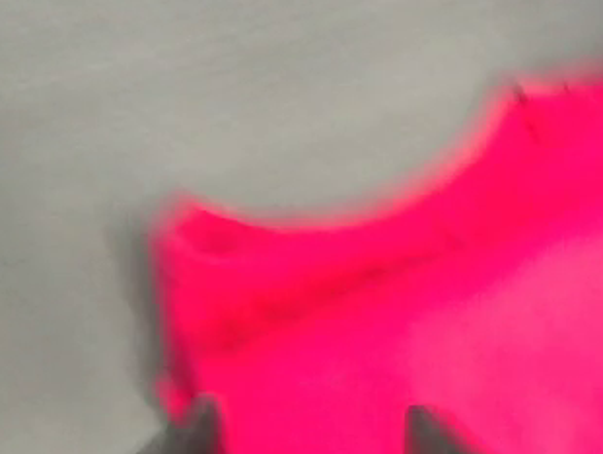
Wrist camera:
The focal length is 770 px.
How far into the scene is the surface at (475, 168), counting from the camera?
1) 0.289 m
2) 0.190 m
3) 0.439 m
1) 0.289 m
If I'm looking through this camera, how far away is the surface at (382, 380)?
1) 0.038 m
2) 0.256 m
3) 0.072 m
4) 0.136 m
2) 0.256 m
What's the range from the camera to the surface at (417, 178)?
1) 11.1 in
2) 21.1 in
1) 11.1 in
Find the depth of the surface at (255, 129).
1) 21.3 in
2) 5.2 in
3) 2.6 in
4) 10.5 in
4) 10.5 in
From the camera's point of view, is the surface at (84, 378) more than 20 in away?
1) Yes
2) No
2) No
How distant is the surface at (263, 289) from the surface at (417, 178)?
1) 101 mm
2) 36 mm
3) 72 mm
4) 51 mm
3) 72 mm
